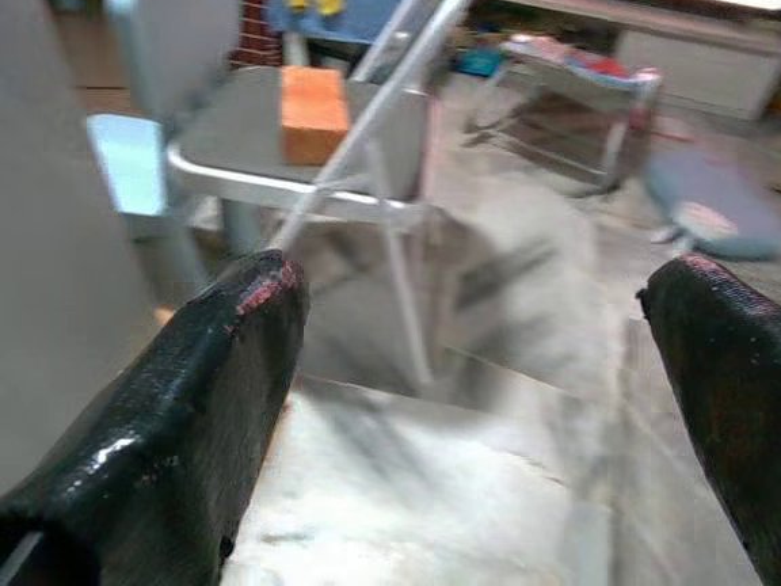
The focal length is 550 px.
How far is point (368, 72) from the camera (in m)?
1.030
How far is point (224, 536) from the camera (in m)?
0.071
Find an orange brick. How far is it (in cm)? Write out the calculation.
Position in the image: (315, 114)
Edges: (282, 115), (347, 115)
Size in pixels = 347 - 282 = 65 px
True size: about 9.3 cm
Depth = focal length * true size / size in pixels = 550 * 9.3 / 65 = 78.7 cm
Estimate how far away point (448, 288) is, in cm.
121.4
